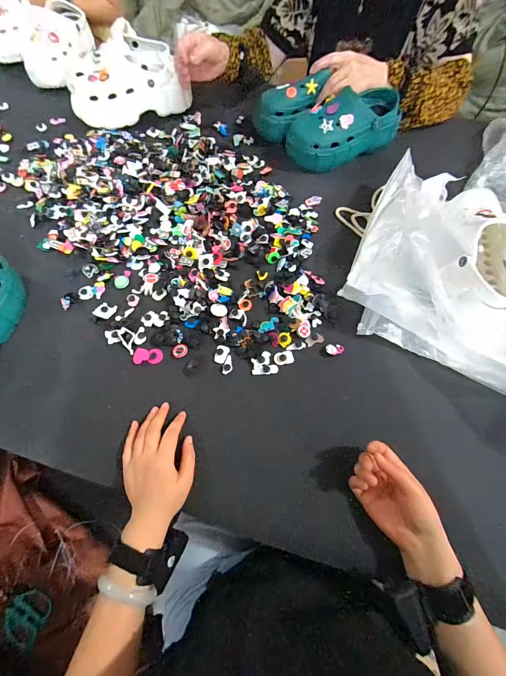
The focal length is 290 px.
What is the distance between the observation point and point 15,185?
2.076 ft

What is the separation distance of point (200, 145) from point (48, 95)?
455 mm

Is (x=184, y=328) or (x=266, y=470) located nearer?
(x=266, y=470)

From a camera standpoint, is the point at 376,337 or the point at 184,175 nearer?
the point at 376,337

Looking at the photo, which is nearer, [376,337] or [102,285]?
[376,337]

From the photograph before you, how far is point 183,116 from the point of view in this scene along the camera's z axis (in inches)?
28.37

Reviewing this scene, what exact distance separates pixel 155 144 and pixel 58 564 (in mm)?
942

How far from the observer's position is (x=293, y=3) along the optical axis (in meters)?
0.697

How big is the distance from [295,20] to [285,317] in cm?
78.1

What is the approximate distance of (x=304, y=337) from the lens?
1.596 feet

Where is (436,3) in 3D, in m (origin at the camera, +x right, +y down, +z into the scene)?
(0.396, -0.719, 0.625)

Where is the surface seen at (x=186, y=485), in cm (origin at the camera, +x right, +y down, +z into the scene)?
(-9.0, 20.0, 39.3)

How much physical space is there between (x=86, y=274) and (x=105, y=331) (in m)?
0.129

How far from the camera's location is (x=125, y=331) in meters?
0.490

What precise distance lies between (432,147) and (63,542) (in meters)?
1.223

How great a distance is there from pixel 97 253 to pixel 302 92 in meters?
0.544

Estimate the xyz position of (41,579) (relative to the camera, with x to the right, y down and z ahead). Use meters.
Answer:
(-0.442, 0.505, 0.607)

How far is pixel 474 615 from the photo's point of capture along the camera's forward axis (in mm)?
315

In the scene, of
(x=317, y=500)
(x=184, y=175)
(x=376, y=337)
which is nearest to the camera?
(x=317, y=500)

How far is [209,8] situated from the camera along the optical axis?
3.575ft

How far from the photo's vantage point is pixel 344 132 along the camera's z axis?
592 millimetres

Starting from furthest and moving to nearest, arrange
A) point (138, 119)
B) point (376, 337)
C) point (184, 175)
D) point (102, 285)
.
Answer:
point (138, 119)
point (184, 175)
point (102, 285)
point (376, 337)

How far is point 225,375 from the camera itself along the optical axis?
0.467m
